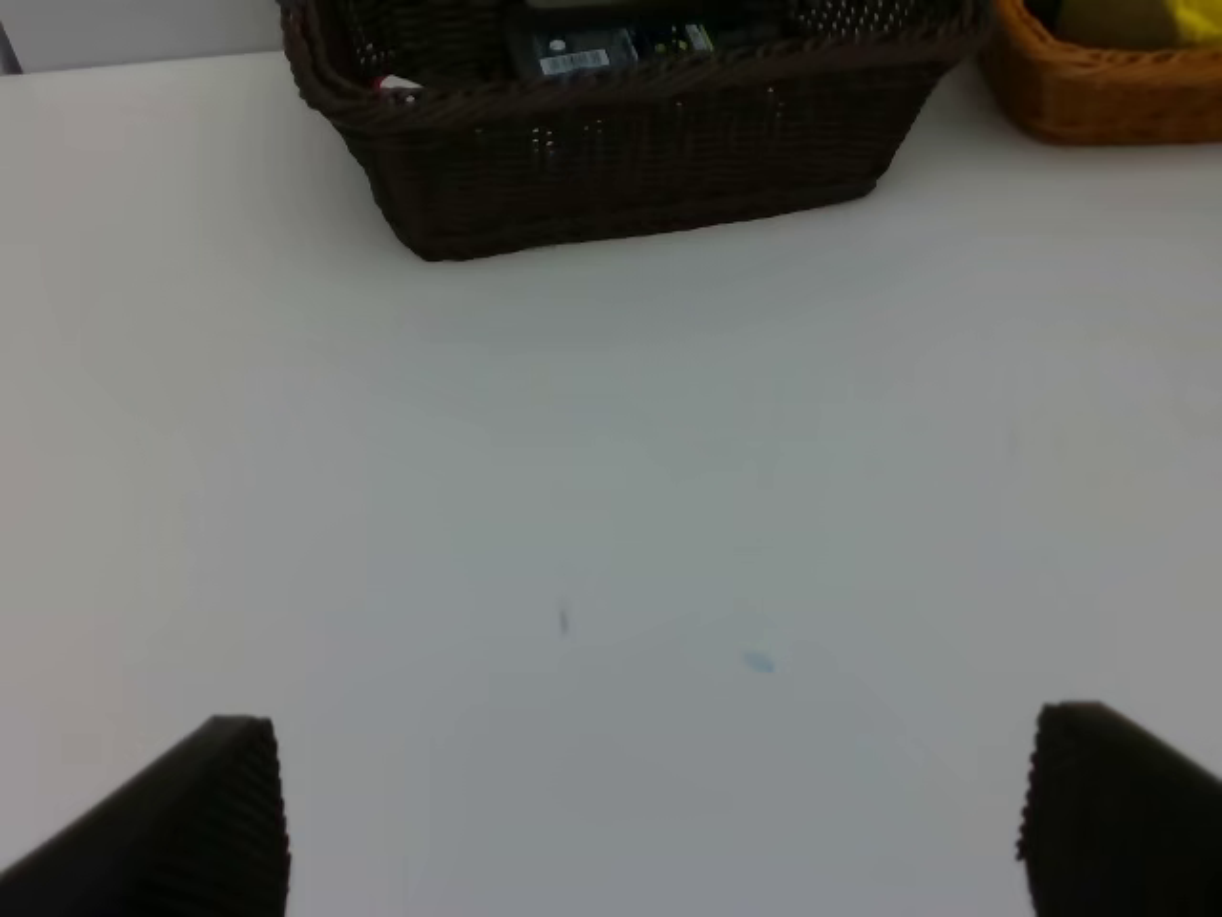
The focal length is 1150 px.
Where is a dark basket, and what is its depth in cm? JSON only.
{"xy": [631, 151], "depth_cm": 50.4}
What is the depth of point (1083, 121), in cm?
57.8
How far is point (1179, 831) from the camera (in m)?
0.094
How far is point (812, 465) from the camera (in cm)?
47.9
